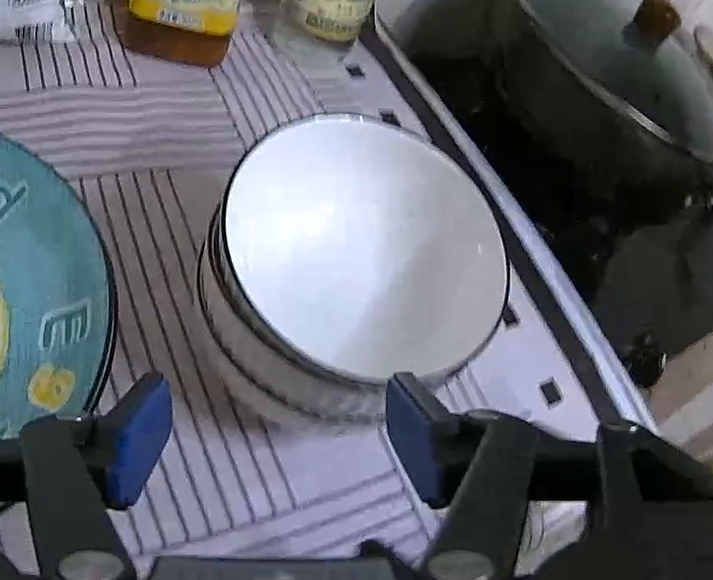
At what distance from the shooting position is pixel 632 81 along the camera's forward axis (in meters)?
0.43

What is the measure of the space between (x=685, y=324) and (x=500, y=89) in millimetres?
333

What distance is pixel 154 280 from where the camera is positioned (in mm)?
303

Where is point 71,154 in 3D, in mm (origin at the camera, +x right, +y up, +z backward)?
(-159, 75, -321)

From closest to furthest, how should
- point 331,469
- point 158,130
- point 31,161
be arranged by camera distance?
point 31,161, point 331,469, point 158,130

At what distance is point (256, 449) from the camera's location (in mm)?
278

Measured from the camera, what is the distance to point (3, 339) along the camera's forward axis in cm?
22.8

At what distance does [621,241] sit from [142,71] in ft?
1.57

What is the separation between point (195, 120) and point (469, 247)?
204 mm

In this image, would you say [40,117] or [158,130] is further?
[158,130]

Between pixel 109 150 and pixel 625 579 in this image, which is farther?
pixel 109 150

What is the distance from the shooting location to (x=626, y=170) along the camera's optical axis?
44.3 centimetres

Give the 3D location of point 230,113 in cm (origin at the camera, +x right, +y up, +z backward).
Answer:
(-8.1, 11.4, -39.1)

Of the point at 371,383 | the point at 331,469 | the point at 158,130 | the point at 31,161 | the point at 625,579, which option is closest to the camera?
the point at 625,579

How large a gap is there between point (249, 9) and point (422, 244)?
304 mm

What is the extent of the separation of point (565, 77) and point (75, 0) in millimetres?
365

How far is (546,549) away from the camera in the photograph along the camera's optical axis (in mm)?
308

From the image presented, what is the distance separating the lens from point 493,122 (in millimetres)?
506

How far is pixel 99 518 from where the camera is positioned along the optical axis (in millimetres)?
68

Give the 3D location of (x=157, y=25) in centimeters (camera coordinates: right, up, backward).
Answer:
(-12.7, 17.2, -37.0)

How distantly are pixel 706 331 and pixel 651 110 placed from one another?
34.1cm

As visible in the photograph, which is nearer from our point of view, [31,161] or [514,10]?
[31,161]

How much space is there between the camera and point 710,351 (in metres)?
0.70
